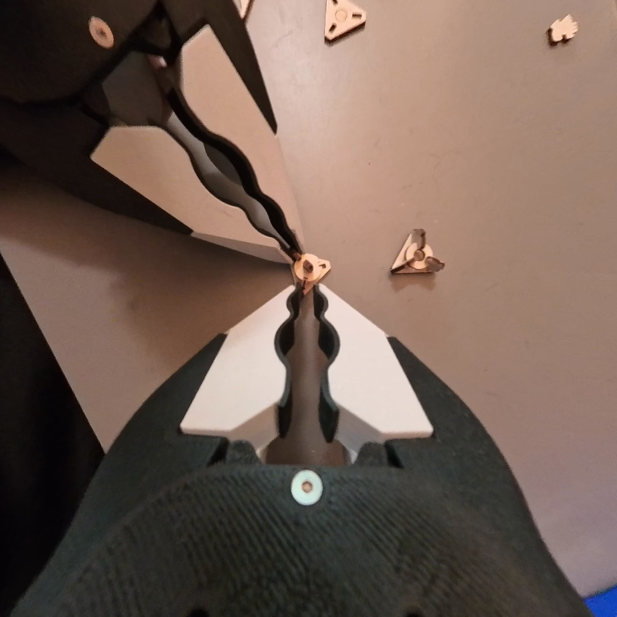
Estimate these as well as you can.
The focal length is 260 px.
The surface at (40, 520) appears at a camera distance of 18.3 centimetres.
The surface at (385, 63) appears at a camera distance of 17.2 centimetres.
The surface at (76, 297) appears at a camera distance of 17.5 centimetres.
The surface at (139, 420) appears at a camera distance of 6.6 centimetres.
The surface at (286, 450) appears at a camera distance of 18.1 centimetres.
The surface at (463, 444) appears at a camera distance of 6.1 centimetres.
